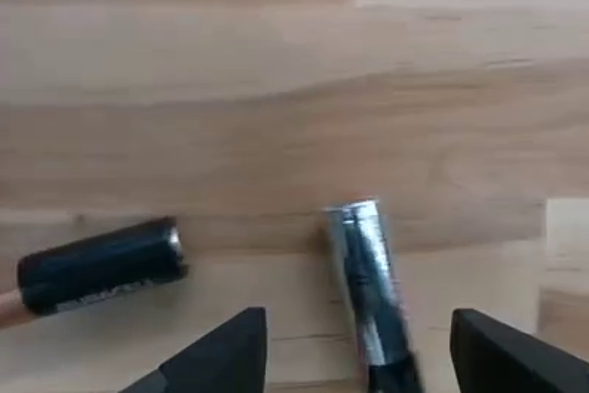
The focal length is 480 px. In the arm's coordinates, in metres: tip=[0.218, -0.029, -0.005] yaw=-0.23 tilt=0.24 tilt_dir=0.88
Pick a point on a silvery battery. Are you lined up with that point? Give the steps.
Silvery battery: pixel (374, 300)
Where the gripper would land: (366, 332)
Error right in the image ≈ 0.001 m
Error up in the image ≈ 0.007 m
Image right, in the arm's axes = (cos(yaw), sin(yaw)) = (cos(-0.23), sin(-0.23)) = (0.974, -0.228)
Image up, in the arm's axes = (-sin(yaw), cos(yaw)) = (0.228, 0.974)
Move = error right * image right + error up * image up = 0.001 * (0.974, -0.228) + 0.007 * (0.228, 0.974) = (0.003, 0.007) m
Goal = tip + move = (0.218, -0.029) + (0.003, 0.007) = (0.221, -0.022) m
Distance to move = sqrt(0.003^2 + 0.007^2) = 0.008 m
Lined up (within 0.02 m)? 0.008 < 0.02, so yes
